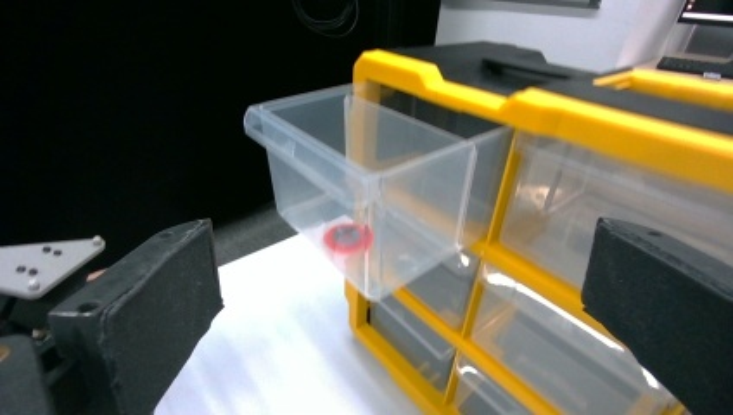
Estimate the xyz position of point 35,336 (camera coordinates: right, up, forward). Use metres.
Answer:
(-0.226, -0.088, 0.255)

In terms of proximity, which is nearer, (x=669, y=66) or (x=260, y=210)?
(x=669, y=66)

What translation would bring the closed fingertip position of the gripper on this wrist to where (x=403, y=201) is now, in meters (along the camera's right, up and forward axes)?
(0.009, 0.009, 0.065)

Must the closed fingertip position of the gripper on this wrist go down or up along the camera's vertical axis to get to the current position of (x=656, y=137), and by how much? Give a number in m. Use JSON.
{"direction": "up", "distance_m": 0.036}

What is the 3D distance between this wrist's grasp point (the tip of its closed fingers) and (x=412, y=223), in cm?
8.0

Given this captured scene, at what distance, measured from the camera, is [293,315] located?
46.6cm

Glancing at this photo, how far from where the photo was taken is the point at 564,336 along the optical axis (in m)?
0.230

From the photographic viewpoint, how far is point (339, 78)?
1573 millimetres

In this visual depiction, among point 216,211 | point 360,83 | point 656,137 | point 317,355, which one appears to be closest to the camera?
point 656,137

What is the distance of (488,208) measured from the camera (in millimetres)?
235

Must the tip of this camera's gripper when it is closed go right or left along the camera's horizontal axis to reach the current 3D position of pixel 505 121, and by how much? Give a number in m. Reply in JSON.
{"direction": "right", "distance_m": 0.066}

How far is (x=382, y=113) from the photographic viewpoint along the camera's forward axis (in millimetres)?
248

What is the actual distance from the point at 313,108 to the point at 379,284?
0.436 ft

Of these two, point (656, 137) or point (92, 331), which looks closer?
point (92, 331)

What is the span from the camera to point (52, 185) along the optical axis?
1.114 m

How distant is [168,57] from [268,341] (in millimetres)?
1063

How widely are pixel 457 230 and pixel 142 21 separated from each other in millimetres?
1217

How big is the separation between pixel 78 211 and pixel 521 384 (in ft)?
4.551

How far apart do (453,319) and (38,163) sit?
128.4 centimetres

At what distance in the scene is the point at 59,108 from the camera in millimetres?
1038

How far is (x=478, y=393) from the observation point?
31.3 cm

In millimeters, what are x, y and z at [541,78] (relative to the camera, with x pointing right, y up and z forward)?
(114, 83, 243)

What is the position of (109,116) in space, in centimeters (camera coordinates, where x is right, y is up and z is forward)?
(-76.8, 27.1, 111.9)

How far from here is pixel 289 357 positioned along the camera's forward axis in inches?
16.37

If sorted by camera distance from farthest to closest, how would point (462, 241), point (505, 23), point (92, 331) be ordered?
point (505, 23), point (462, 241), point (92, 331)

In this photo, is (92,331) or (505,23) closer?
(92,331)

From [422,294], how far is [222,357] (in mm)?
243
